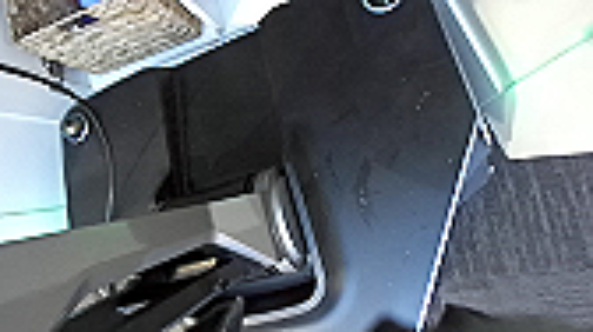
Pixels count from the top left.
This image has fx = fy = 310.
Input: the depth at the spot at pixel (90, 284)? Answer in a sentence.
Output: The spot at pixel (90, 284) sits about 14.7 cm away.
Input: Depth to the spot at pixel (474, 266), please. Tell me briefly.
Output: 59.7 cm from the camera.
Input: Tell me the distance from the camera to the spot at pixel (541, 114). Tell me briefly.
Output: Approximately 38.0 cm.
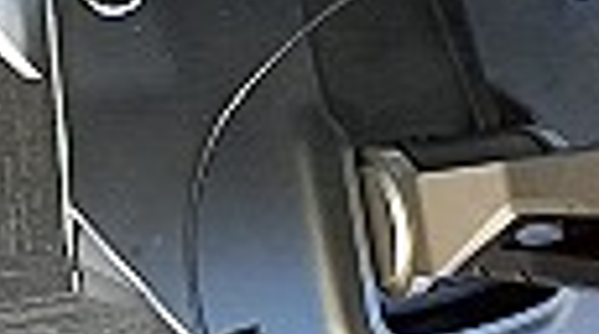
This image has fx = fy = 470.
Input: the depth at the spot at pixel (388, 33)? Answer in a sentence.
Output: The spot at pixel (388, 33) sits about 51.7 cm away.
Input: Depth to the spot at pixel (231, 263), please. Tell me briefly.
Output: 39.1 cm from the camera.
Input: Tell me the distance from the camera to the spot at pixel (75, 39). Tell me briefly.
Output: Approximately 39.7 cm.
